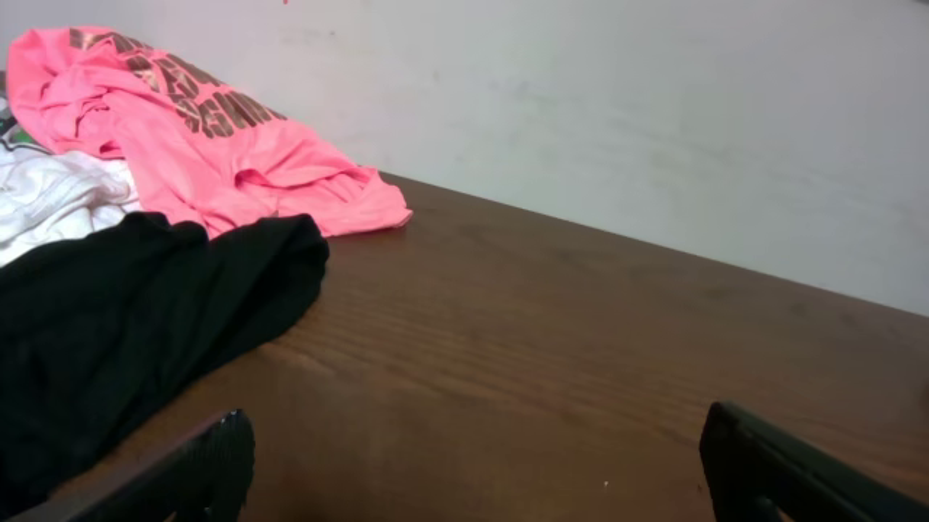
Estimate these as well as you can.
Query: The black garment at (140, 303) left of the gripper? (Y/N)
Result: Y
Query: Depth of the black garment at (140, 303) from the viewer (centimetres)? Digits only.
Result: 26
Query: Tell me the along-axis distance from the gripper's tips to the pink garment at (234, 166). Report lengths in centimetres. Digits only.
Result: 36
Query: right of the claw: the pink garment at (234, 166)? (Y/N)
Result: N
